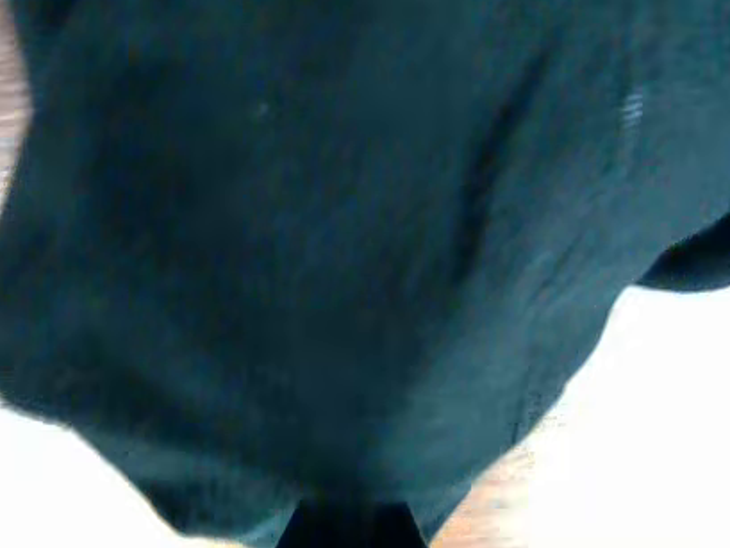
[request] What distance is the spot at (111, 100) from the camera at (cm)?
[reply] Roughly 8.8 cm
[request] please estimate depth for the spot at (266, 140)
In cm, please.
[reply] Roughly 9.1 cm
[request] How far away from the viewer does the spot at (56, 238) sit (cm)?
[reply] Roughly 9.8 cm
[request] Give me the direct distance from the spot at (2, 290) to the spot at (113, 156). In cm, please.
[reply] Roughly 3.6 cm
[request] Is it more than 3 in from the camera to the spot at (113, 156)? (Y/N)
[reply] Y
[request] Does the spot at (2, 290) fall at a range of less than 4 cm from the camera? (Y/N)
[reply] N
